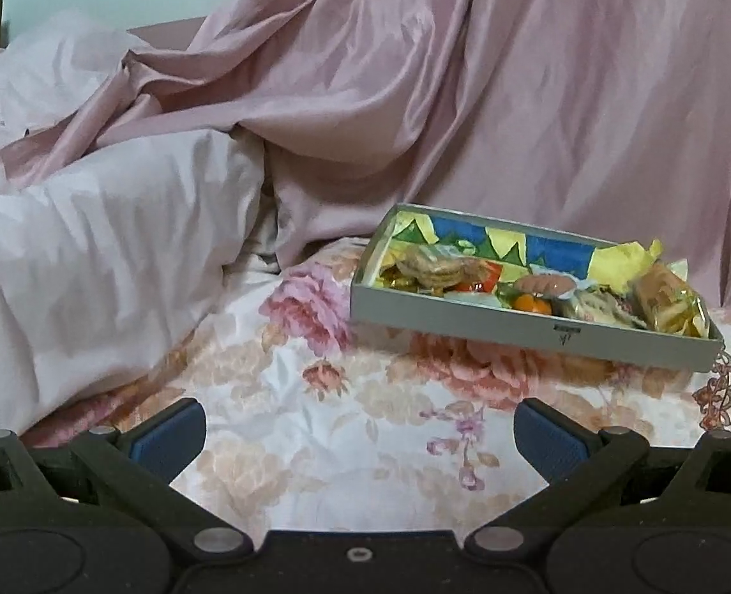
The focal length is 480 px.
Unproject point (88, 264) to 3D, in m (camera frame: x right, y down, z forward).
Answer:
(-0.183, -0.021, 0.277)

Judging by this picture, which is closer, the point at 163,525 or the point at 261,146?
the point at 163,525

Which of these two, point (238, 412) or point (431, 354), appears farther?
point (431, 354)

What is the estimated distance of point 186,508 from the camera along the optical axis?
0.216ft

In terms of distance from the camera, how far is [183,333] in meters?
0.380

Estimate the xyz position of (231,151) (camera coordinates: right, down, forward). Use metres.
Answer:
(-0.133, -0.145, 0.446)

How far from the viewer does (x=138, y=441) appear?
0.319ft

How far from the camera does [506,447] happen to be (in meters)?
0.347

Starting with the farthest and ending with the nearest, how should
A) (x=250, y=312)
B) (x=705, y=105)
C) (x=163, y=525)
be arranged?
1. (x=705, y=105)
2. (x=250, y=312)
3. (x=163, y=525)

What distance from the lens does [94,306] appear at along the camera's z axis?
0.282 m

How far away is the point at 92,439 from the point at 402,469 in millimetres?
261

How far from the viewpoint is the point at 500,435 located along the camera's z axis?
36.0 cm

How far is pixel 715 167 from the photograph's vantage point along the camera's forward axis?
24.37 inches

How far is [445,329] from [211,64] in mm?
424

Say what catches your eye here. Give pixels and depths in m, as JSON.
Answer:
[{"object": "pink curtain", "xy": [546, 39], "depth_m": 0.634}, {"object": "cake pack", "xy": [664, 301], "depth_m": 0.366}, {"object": "shallow grey box", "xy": [482, 324], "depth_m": 0.372}, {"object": "rumpled pale pink duvet", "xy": [23, 257], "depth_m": 0.230}]

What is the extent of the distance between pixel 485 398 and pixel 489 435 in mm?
48

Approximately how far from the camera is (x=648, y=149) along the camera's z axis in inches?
23.85

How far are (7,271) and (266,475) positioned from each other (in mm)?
204
